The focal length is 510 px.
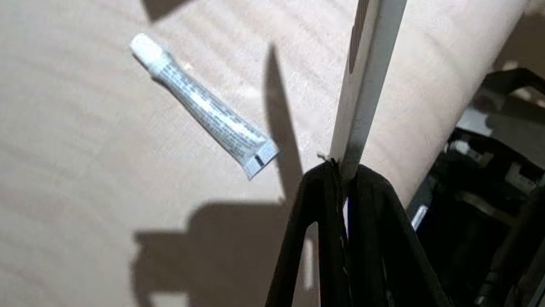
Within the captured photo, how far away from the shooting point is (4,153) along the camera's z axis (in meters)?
0.213

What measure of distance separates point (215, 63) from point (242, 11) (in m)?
0.026

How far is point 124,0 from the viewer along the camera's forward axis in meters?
0.224

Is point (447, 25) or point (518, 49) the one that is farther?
point (518, 49)

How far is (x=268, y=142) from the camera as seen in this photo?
8.45 inches

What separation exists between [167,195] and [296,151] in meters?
0.057

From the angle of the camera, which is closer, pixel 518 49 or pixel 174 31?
pixel 174 31

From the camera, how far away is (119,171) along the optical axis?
21.6 cm

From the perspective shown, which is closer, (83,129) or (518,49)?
(83,129)

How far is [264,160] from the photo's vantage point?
216 mm

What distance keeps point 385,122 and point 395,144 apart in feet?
0.035

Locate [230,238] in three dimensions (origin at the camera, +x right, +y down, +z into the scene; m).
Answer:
(-0.018, 0.036, 0.216)

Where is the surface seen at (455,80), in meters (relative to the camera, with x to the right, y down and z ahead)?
(0.084, -0.033, 0.235)

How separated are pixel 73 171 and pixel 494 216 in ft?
2.290

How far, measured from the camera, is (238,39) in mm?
225

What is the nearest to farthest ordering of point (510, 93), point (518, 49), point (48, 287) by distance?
1. point (48, 287)
2. point (510, 93)
3. point (518, 49)

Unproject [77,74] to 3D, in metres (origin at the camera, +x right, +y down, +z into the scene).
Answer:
(-0.080, -0.032, 0.219)

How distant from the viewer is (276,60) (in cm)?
22.5

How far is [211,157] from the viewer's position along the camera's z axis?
219 millimetres

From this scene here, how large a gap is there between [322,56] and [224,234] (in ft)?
0.289

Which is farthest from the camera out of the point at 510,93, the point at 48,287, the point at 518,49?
the point at 518,49

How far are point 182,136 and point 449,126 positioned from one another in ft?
0.402

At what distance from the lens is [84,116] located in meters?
0.217
